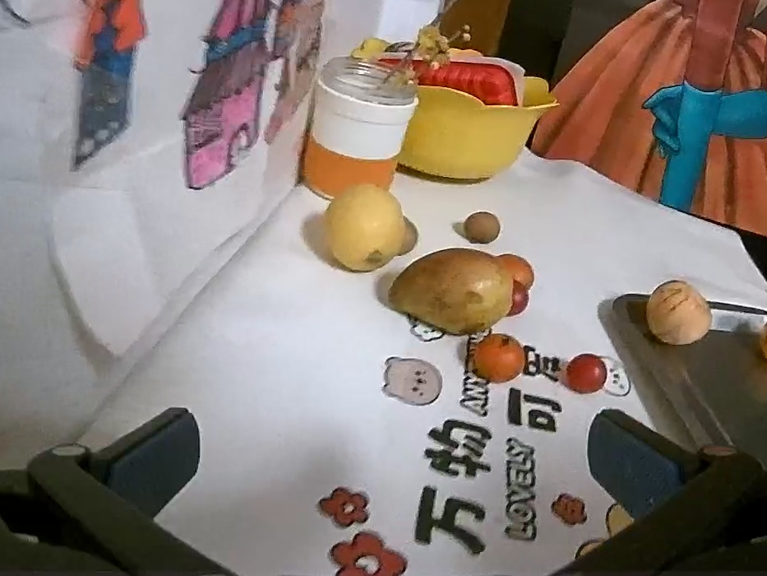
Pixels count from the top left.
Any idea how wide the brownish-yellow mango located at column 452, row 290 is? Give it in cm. Around 6.8 cm.
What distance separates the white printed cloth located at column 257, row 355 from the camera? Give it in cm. Around 32.2 cm.
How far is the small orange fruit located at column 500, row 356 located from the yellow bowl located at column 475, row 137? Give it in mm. Around 270 mm.
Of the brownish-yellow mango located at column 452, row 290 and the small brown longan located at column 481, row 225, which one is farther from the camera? The small brown longan.
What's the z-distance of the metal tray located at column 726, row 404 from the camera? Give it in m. Around 0.367 m.
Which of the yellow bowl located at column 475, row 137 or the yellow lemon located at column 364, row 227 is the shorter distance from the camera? The yellow lemon.
